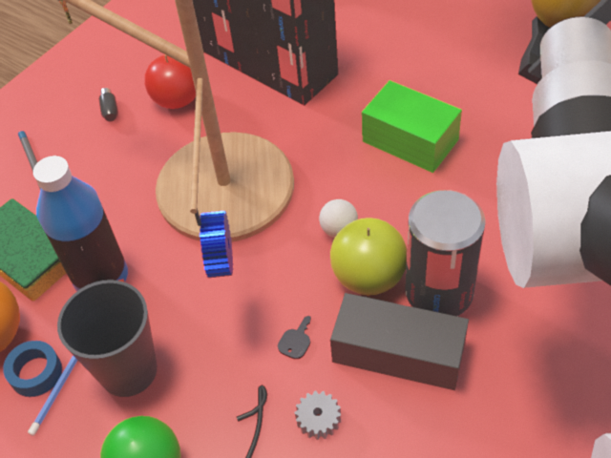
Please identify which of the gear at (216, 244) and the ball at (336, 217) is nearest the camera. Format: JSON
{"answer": "gear"}
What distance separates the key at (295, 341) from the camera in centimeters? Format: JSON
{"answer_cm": 80.7}
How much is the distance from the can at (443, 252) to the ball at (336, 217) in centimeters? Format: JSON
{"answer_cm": 15.9}
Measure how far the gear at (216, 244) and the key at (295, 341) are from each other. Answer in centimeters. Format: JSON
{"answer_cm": 15.4}
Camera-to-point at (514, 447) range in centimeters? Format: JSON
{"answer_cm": 73.3}
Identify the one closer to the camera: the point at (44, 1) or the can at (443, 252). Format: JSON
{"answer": "can at (443, 252)"}
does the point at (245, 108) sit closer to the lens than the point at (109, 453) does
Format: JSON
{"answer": false}
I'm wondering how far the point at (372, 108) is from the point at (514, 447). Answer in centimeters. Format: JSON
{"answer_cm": 38.6}
